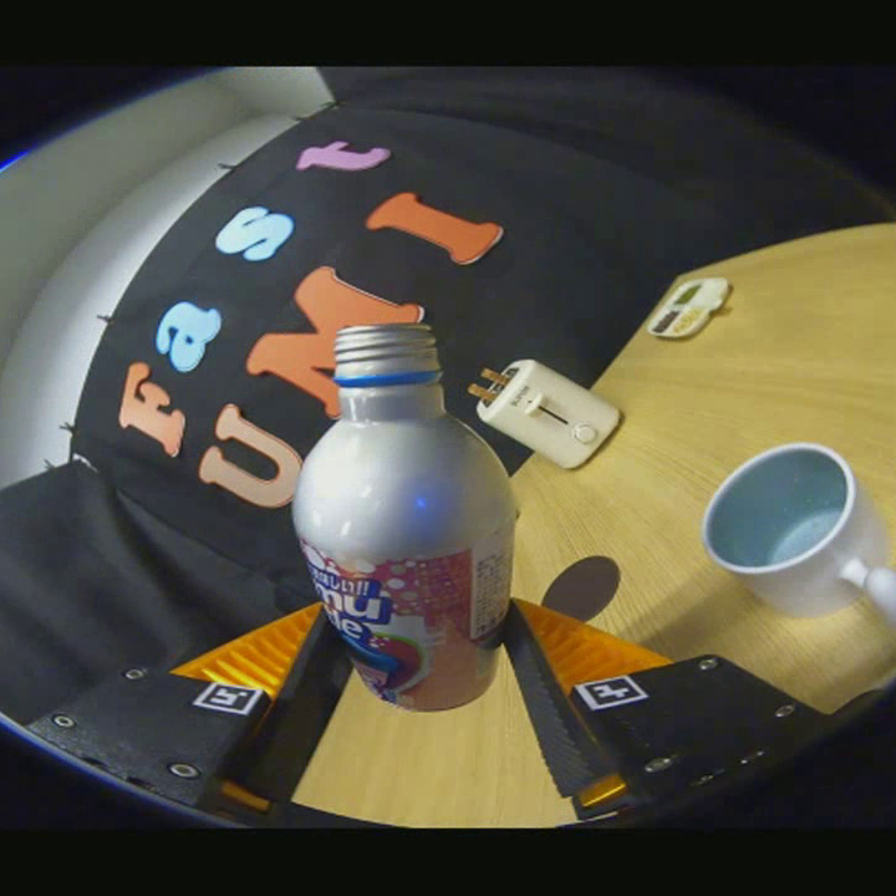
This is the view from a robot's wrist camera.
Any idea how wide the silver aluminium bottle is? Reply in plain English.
That'd be about 62 millimeters.
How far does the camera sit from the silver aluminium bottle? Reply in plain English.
98 millimeters or so.
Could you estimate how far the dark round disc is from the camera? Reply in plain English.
About 340 millimeters from the camera.
